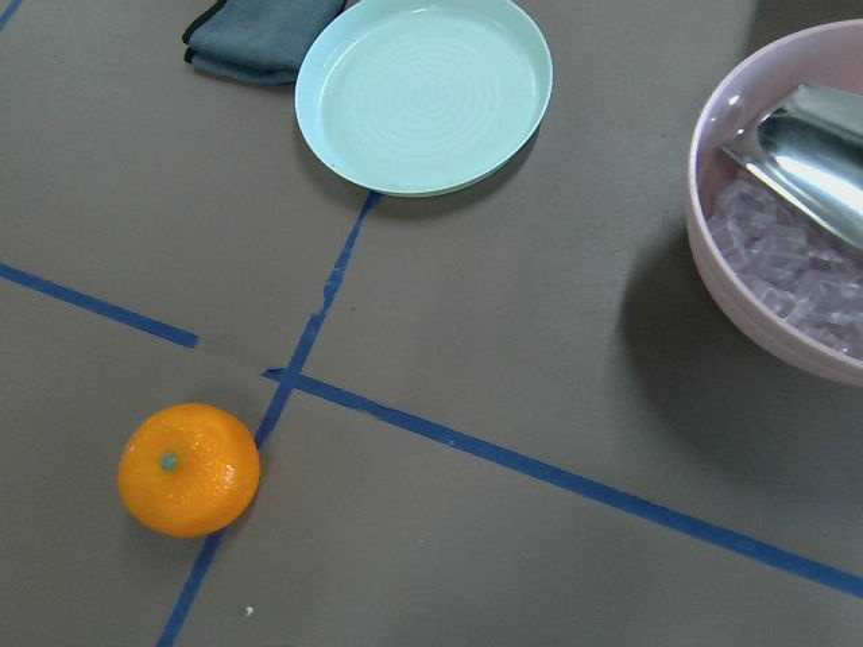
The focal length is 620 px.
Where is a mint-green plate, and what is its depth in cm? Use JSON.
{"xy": [421, 93], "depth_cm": 45.9}
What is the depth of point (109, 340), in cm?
42.7
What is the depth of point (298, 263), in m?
0.428
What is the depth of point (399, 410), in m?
0.384
